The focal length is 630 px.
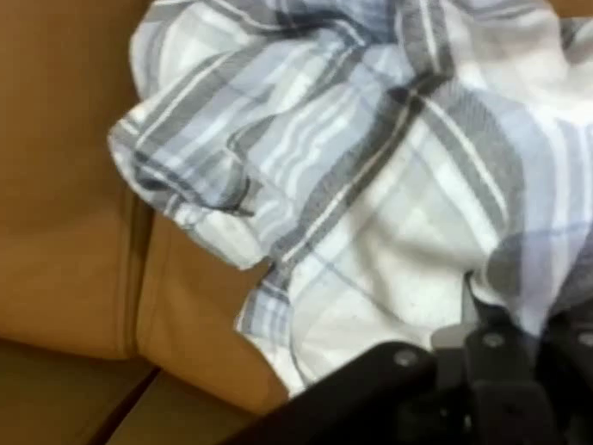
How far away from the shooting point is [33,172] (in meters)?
0.427

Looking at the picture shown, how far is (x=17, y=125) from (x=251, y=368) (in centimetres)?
21.5

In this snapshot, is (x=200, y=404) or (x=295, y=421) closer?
(x=295, y=421)

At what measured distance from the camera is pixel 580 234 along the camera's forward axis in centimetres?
12.9

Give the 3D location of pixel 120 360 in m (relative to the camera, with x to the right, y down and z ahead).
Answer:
(-0.134, 0.107, 0.511)

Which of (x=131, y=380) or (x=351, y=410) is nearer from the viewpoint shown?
(x=351, y=410)

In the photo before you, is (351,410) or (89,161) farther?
(89,161)

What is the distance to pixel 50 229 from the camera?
0.446 metres

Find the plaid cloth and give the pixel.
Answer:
(399, 160)

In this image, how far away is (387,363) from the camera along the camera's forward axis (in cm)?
11.6

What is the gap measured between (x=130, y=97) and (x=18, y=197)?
0.359 ft

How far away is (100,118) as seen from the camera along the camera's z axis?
0.400m

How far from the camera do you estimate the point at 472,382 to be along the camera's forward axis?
0.342 feet

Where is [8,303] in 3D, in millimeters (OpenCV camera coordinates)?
(-202, 59, 486)

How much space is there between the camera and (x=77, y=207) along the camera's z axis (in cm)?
43.3

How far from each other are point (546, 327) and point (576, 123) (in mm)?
47

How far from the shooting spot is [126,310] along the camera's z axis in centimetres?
47.4

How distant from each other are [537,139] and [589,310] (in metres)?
0.041
